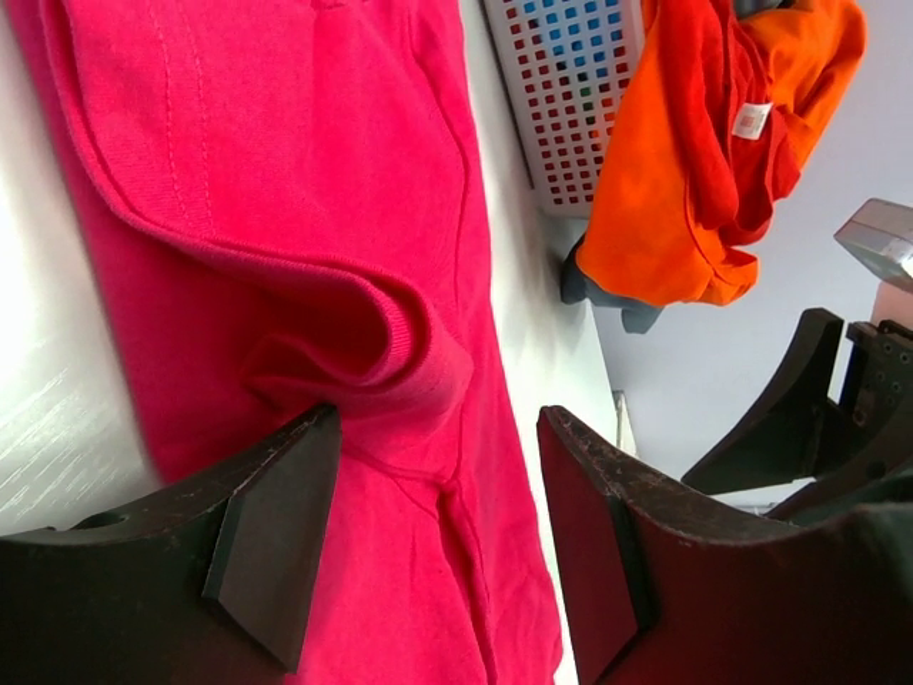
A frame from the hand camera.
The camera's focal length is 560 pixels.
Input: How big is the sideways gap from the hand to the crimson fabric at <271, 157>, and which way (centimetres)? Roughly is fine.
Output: 4 centimetres left
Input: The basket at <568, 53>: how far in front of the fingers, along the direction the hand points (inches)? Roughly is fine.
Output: about 13 inches
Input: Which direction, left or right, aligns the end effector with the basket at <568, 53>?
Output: right
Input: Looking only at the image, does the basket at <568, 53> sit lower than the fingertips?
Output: no
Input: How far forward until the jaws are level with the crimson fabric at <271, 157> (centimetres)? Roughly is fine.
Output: about 5 centimetres
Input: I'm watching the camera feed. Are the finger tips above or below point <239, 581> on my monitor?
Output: above
